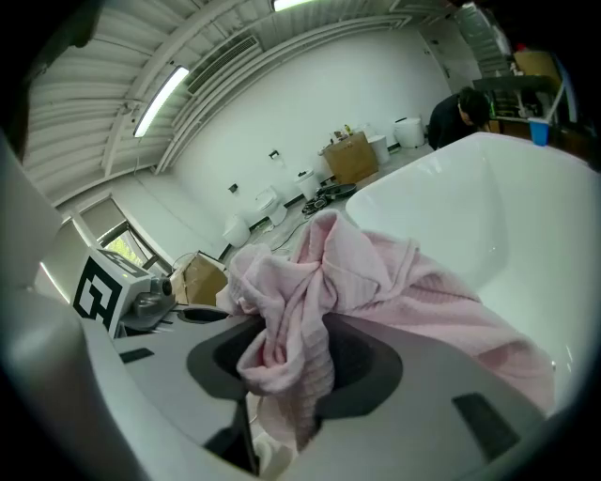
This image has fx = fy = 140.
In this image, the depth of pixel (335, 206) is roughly 1.75 m.
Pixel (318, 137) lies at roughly 2.24 m from the camera.
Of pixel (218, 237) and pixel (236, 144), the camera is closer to pixel (236, 144).
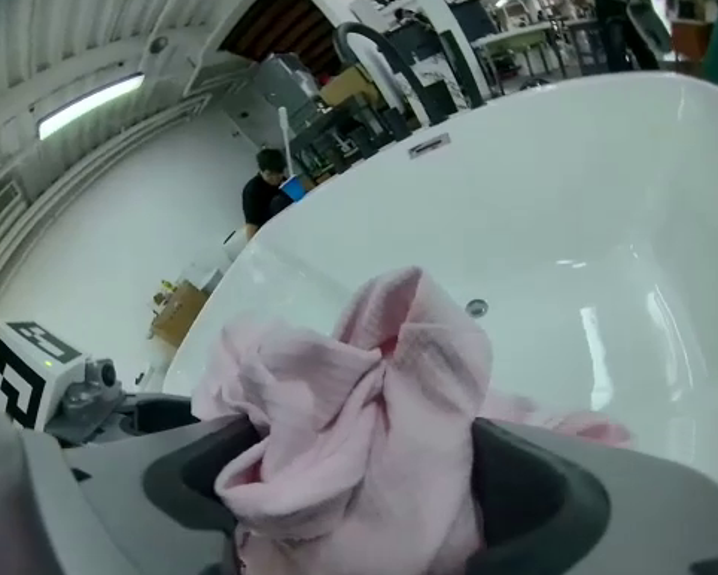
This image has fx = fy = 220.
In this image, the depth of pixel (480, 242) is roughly 0.60 m.
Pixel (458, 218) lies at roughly 0.59 m from the camera.
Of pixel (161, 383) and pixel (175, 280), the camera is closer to pixel (161, 383).
